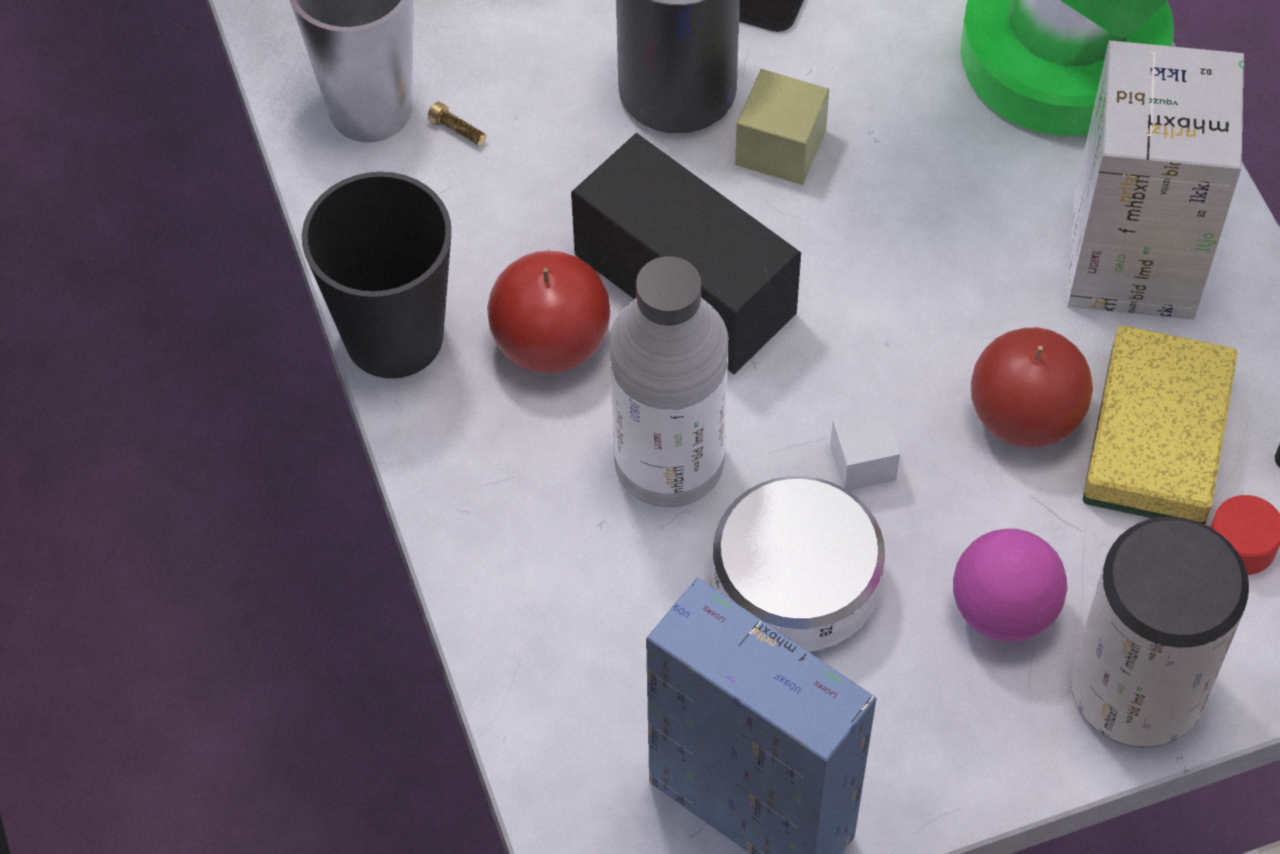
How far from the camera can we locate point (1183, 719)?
129.8 centimetres

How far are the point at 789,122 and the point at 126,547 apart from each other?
82.6 centimetres

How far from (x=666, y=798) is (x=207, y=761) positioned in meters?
0.766

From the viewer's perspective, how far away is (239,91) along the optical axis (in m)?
1.540

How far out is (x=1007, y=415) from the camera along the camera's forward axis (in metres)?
1.368

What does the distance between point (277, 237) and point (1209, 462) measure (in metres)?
1.051

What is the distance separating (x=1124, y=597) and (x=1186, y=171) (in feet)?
0.760

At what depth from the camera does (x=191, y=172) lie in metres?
2.262

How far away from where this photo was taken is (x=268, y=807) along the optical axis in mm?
1982

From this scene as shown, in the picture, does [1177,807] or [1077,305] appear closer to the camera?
[1077,305]

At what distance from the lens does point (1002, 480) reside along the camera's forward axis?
139.7 cm

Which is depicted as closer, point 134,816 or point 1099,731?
point 1099,731

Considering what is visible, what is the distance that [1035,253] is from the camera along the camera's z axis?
146.5cm

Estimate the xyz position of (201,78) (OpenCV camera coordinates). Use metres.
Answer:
(-0.372, -0.295, 2.310)

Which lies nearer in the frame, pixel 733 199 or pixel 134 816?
pixel 733 199

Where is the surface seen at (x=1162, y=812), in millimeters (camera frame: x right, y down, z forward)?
(378, 279, 1972)

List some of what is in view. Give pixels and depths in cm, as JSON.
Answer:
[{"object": "bottle", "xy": [669, 387], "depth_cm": 128.9}, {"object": "bolt", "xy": [455, 123], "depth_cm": 150.1}]

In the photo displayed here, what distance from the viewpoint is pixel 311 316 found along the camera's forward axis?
7.188 feet
